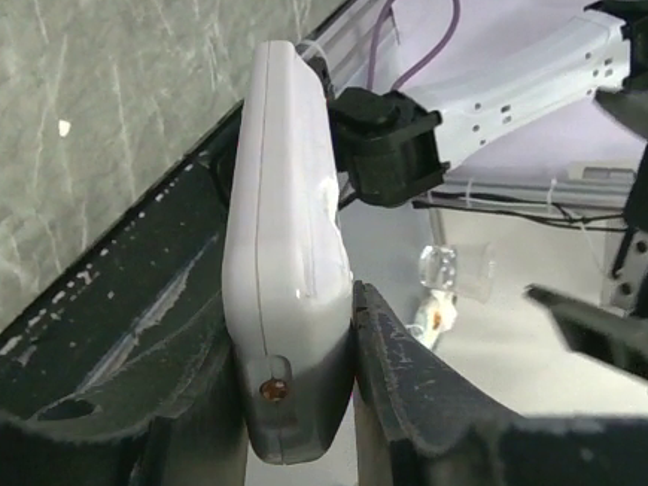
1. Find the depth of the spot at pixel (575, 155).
80.3 cm
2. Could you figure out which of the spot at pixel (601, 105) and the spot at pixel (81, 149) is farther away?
the spot at pixel (81, 149)
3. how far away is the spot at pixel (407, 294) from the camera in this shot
91.0 cm
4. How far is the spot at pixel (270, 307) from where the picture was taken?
10.4 cm
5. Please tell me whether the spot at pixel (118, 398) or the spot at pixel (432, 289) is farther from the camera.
the spot at pixel (432, 289)
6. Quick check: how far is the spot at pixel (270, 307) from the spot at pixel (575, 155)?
78.1 cm
